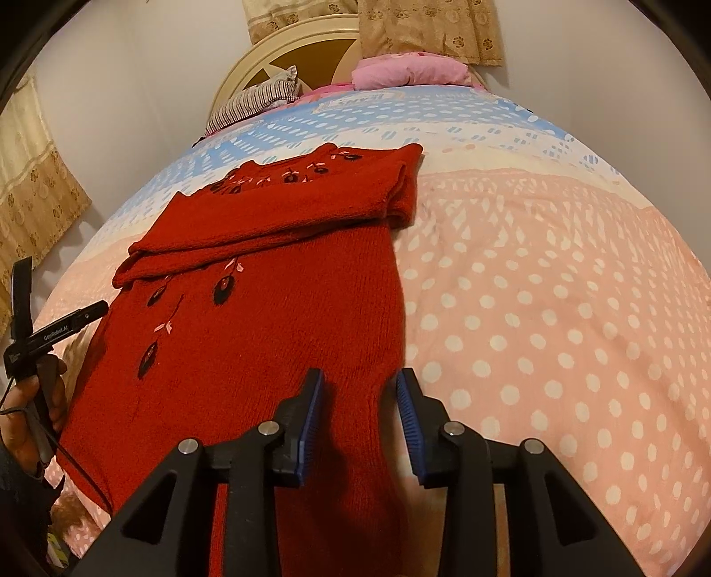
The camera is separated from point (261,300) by 18 cm.
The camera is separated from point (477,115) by 44 cm.
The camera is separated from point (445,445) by 7 cm.
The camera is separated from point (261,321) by 17 cm.
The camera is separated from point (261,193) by 29 cm.
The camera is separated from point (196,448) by 6 cm.
